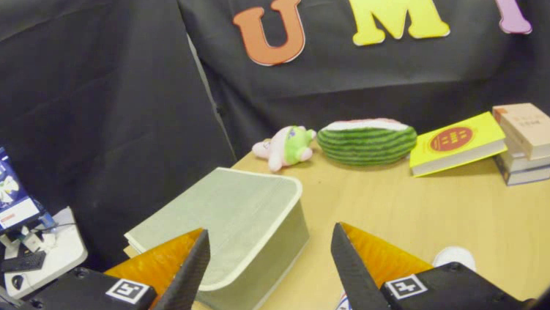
the spot at pixel (193, 97) camera distance: 109.6 centimeters
direct distance the spot at pixel (268, 223)–the spot at pixel (321, 30): 77.5 centimeters
straight-line distance the spot at pixel (101, 64) to the spot at pixel (283, 224): 104.0 centimeters
far object the spot at pixel (283, 224) vs the spot at pixel (101, 64): the spot at pixel (101, 64)
viewer distance to the spot at pixel (321, 30): 74.4 centimeters
